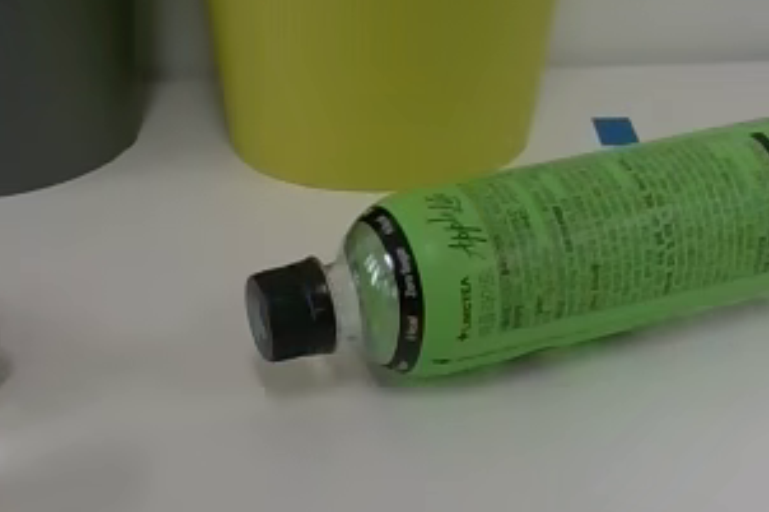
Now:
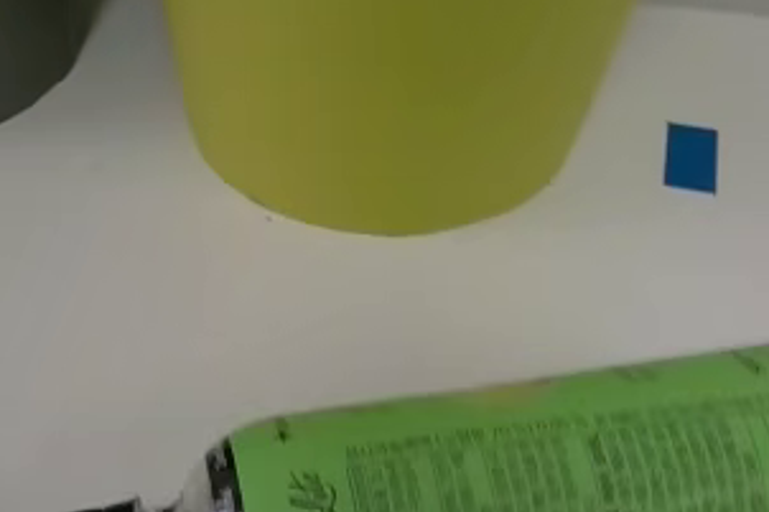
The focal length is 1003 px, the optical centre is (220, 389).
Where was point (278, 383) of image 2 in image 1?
hidden
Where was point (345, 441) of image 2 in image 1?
[456, 171]
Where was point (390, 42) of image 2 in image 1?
[400, 19]
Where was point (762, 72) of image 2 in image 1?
[642, 86]
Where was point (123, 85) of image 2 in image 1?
[178, 145]
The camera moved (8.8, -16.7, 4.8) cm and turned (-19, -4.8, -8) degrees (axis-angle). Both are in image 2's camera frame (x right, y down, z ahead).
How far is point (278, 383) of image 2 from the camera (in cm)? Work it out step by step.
Match in image 1: hidden, so can't triangulate
Depth ≈ 31.7 cm
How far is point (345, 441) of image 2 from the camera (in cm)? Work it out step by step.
Match in image 1: (456, 171)
Lens distortion: small
With the camera's turn undone = (456, 171) rotated by (19, 4.8, 8) degrees = (646, -181)
Disparity in y = -181 − 441 = -622 px
Pixels from centre = -181 − 389 = -570 px
Depth = (focal length × move down − pixels from centre × move ahead) / disparity = (1003 × (-16.7) − (-570) × 4.8) / (-622) = (-16750.1 − (-2736)) / (-622) = -14014.1 / (-622) = 22.5 cm
